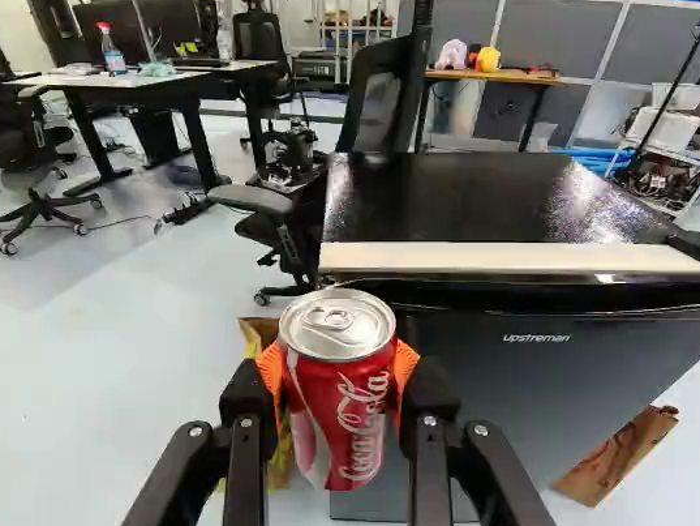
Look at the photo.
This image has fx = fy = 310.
The scene depth at the point at [119, 115] is 437 centimetres.
The photo places the point at [550, 124] at a depth of 267 centimetres.
Of the two, the point at [190, 82] and the point at [110, 402], the farther is the point at [190, 82].
Depth comparison of the point at [120, 251] and the point at [499, 269]: the farther is the point at [120, 251].
